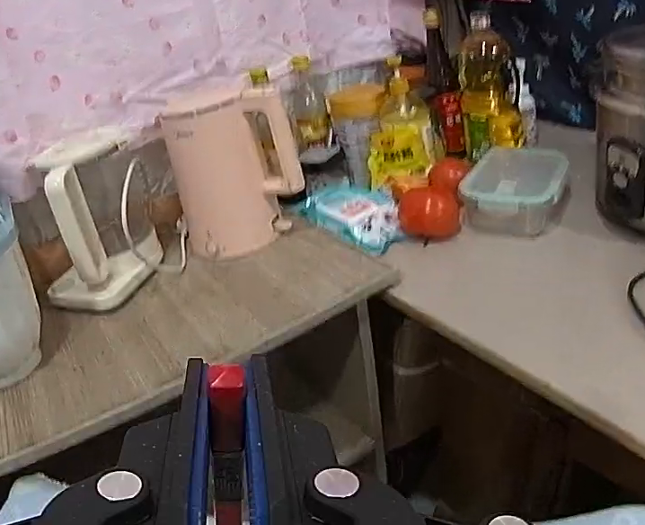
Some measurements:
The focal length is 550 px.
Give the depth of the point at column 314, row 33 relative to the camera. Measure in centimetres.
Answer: 100 cm
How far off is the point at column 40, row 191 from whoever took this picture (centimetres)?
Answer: 78 cm
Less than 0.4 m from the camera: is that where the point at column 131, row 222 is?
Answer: no
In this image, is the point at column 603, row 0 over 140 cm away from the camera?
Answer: no
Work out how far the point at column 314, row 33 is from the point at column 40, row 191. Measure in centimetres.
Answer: 58 cm
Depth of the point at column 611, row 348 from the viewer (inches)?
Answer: 22 in
